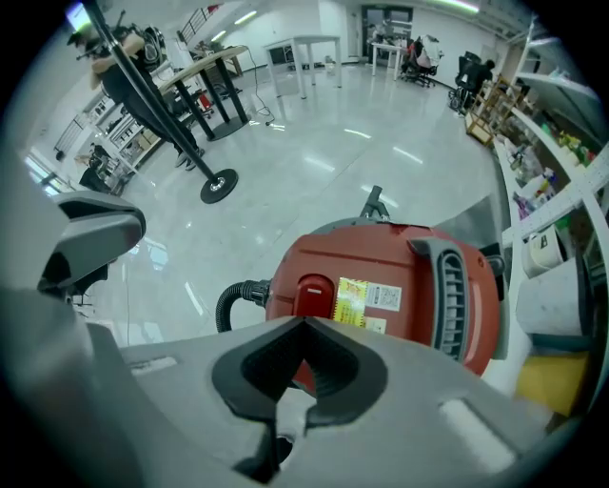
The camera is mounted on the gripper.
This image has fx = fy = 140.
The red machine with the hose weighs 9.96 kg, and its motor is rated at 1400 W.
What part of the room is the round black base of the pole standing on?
Floor

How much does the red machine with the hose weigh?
9.96 kg

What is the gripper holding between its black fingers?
The gripper doesn't appear to be holding anything.

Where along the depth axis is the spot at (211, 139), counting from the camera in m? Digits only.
1.168

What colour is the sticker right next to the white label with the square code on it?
Yellow

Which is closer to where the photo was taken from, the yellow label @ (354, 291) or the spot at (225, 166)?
yellow label @ (354, 291)

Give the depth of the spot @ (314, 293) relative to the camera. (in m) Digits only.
0.128

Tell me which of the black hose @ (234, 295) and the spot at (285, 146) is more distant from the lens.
spot at (285, 146)

